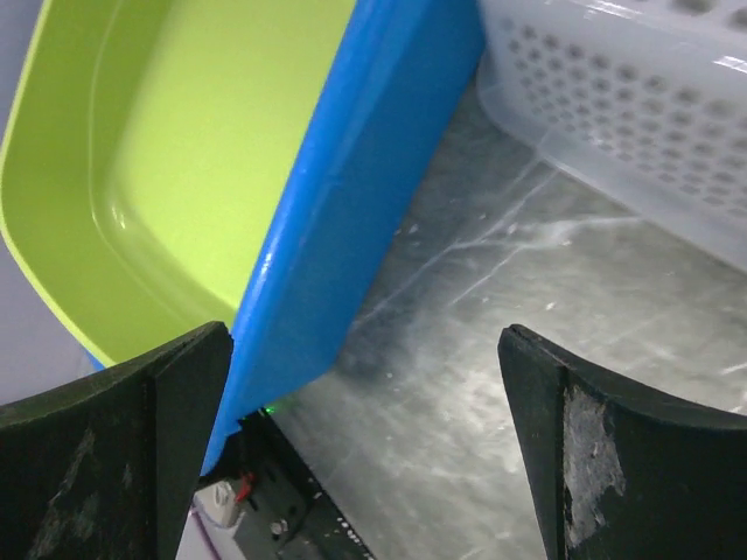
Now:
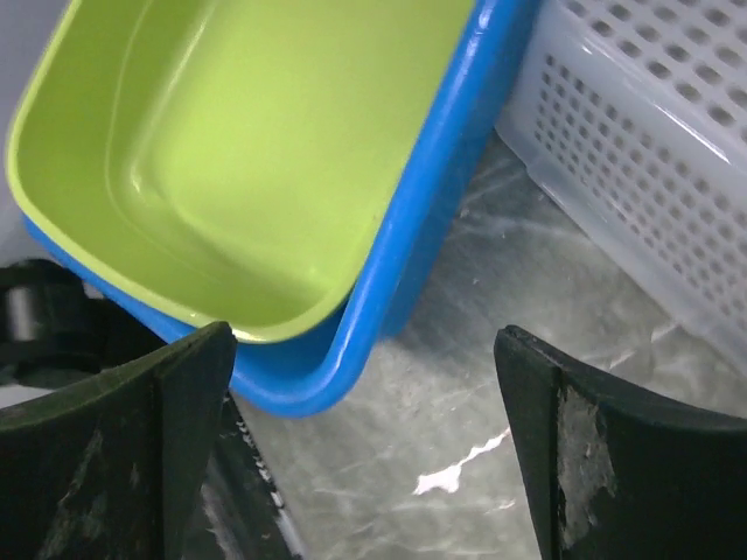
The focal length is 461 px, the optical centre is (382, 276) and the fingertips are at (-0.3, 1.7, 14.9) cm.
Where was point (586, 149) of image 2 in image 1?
[595, 112]
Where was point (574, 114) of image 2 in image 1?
[564, 76]
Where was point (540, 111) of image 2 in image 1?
[527, 84]
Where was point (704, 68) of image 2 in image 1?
out of view
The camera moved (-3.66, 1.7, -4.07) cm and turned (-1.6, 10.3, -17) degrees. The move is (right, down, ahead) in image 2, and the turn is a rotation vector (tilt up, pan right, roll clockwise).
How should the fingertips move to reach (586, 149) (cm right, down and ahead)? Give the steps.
Same point in image 1: (595, 112)
Lens distortion: small
Without the rotation = (595, 112) rotated by (1.6, -10.3, 17) degrees = (541, 163)
Parallax in x = 541 - 586 = -45 px
Pixels from centre = 541 - 382 = 159 px
Depth = (focal length * move right - pixels from centre * move ahead) / parallax = (461 * (-3.66) - 159 * (-4.07)) / (-45) = (-1687.26 - (-647.13)) / (-45) = -1040.13 / (-45) = 23.1 cm
Right of the camera = (x - centre x) * depth / focal length = (586 - 382) * 23.1 / 461 = 10.2 cm
Down from the camera = (y - centre y) * depth / focal length = (149 - 276) * 23.1 / 461 = -6.4 cm
Offset = (right, down, depth) - fingertips = (10.2, -6.4, 23.1) - (-0.3, 1.7, 14.9) = (10.5, -8.1, 8.2) cm
Between the fingers? no
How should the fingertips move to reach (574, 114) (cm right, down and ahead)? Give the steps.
Same point in image 1: (564, 76)
Lens distortion: small
Without the rotation = (564, 76) rotated by (1.6, -10.3, 17) degrees = (525, 121)
Parallax in x = 525 - 574 = -49 px
Pixels from centre = 525 - 382 = 143 px
Depth = (focal length * move right - pixels from centre * move ahead) / parallax = (461 * (-3.66) - 143 * (-4.07)) / (-49) = (-1687.26 - (-582.01)) / (-49) = -1105.25 / (-49) = 22.6 cm
Right of the camera: about 9.6 cm
Down from the camera: about -8.1 cm
Offset = (right, down, depth) - fingertips = (9.6, -8.1, 22.6) - (-0.3, 1.7, 14.9) = (9.9, -9.8, 7.7) cm
Between the fingers? no
